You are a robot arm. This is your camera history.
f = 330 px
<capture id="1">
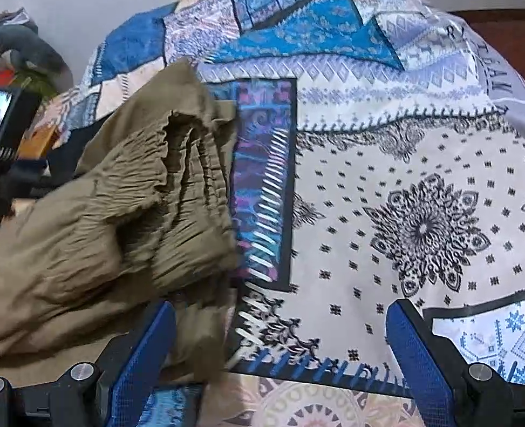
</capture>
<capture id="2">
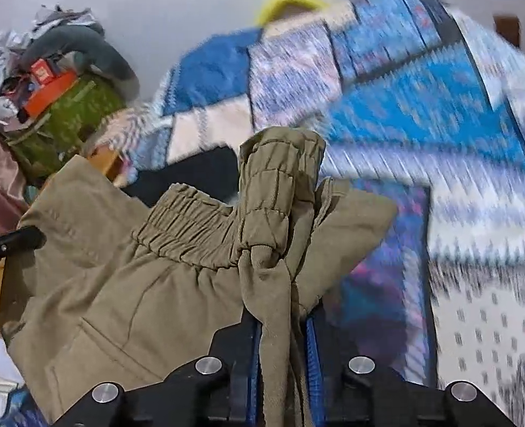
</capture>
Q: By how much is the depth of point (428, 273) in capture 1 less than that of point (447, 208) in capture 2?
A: 6.7cm.
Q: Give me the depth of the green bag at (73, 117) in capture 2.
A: 131.6cm.
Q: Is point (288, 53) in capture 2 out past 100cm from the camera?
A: No.
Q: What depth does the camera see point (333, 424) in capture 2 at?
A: 6.3cm.
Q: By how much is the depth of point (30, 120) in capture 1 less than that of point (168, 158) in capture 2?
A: 34.3cm.
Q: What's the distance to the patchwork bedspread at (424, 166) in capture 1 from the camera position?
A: 27.0cm.
